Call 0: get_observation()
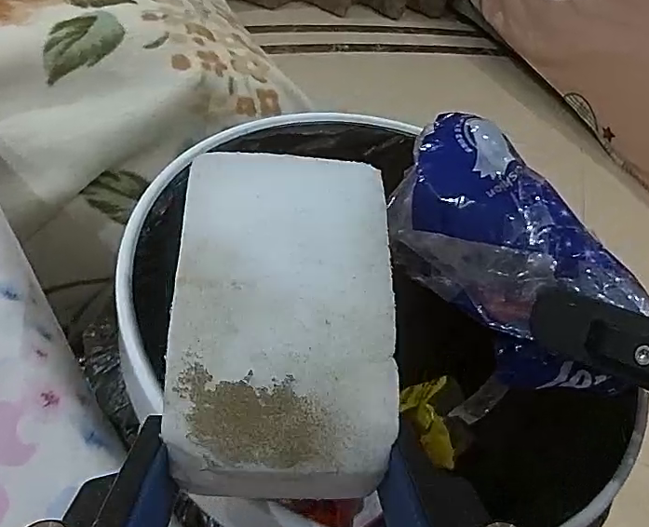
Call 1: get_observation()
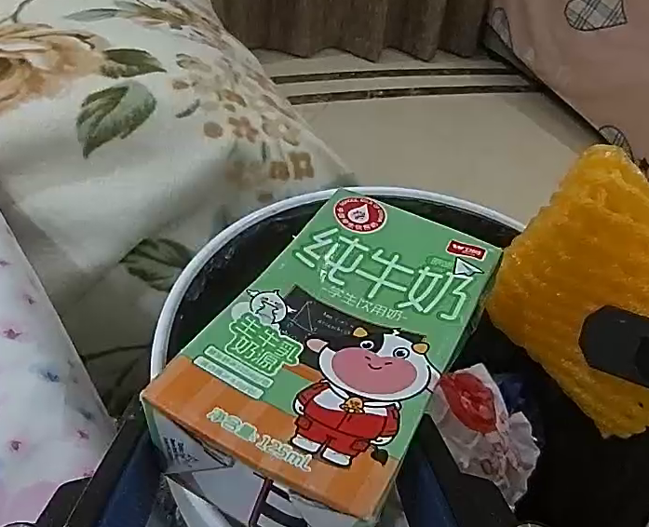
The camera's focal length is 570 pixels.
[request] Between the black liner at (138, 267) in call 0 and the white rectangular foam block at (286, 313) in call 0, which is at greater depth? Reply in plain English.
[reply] That would be the black liner.
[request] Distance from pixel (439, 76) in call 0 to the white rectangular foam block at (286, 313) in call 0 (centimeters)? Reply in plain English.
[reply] Estimated: 155.4 centimeters.
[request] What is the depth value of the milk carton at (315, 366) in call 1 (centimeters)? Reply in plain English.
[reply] I'd estimate 10.6 centimeters.
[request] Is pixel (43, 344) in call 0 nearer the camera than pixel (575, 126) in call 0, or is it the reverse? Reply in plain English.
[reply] Pixel (43, 344) in call 0 is closest.
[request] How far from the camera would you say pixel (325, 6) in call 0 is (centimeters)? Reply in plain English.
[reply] That's 165.7 centimeters.
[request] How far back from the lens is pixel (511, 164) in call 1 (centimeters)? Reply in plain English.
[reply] I'd say 139.3 centimeters.
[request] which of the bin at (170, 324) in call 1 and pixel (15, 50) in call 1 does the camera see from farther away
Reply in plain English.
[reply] Pixel (15, 50) in call 1 is more distant.
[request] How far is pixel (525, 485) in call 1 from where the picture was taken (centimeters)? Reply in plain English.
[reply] Looks like 21.1 centimeters.
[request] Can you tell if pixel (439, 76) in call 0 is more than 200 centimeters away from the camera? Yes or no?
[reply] no
